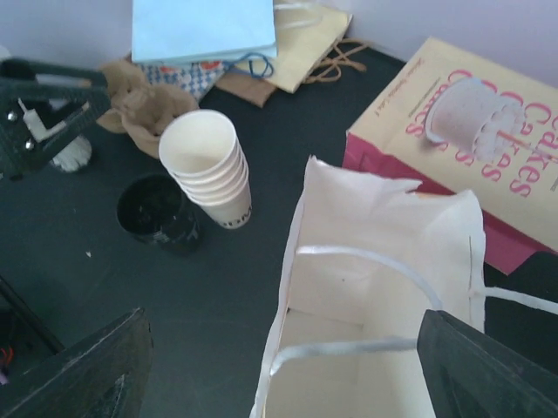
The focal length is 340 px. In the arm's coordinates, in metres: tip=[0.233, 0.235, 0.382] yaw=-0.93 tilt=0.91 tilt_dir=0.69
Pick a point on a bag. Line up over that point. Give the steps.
Bag: at (512, 176)
Going straight down, the gripper lands at: (303, 366)
Gap right in the picture ≈ 0.253 m
Gap up in the picture ≈ 0.202 m
Picture right, in the arm's axes = (cos(yaw), sin(yaw)) = (cos(-0.93), sin(-0.93)) = (0.598, -0.802)
Picture up, in the arm's axes = (-sin(yaw), cos(yaw)) = (0.802, 0.598)
Move = gap right · picture right + gap up · picture up = 0.253 · (0.598, -0.802) + 0.202 · (0.802, 0.598) = (0.313, -0.082) m
Target = tip + move = (0.233, 0.235) + (0.313, -0.082) = (0.546, 0.153) m
Length of the move = √(0.313² + (-0.082)²) = 0.324 m
Lined up already (within 0.02 m)? 0.324 ≥ 0.02, so no
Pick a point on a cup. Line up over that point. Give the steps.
Cup: at (155, 213)
Going straight down, the gripper lands at: (303, 366)
Gap right in the picture ≈ -0.204 m
Gap up in the picture ≈ 0.197 m
Picture right, in the arm's axes = (cos(yaw), sin(yaw)) = (cos(-0.93), sin(-0.93)) = (0.598, -0.802)
Picture up, in the arm's axes = (-sin(yaw), cos(yaw)) = (0.802, 0.598)
Move = gap right · picture right + gap up · picture up = -0.204 · (0.598, -0.802) + 0.197 · (0.802, 0.598) = (0.036, 0.281) m
Target = tip + move = (0.233, 0.235) + (0.036, 0.281) = (0.269, 0.516) m
Length of the move = √(0.036² + 0.281²) = 0.283 m
Lined up already (within 0.02 m)? 0.283 ≥ 0.02, so no
